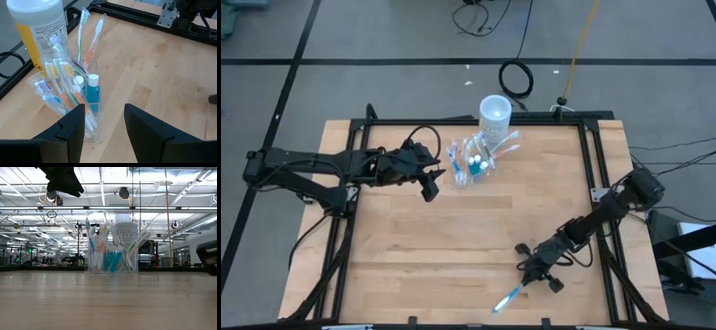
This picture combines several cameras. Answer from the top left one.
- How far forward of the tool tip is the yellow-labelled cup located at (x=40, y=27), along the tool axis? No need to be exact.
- Measured along the approach axis, the fingertips are short of the yellow-labelled cup located at (x=40, y=27) by 0.20 m.
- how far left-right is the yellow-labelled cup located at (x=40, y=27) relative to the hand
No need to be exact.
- With respect to the gripper tips, the lateral displacement of the yellow-labelled cup located at (x=40, y=27) is 0.11 m to the left.
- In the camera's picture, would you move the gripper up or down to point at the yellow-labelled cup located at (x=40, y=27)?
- In the camera picture, the jaws need to travel toward the yellow-labelled cup located at (x=40, y=27) by going up.
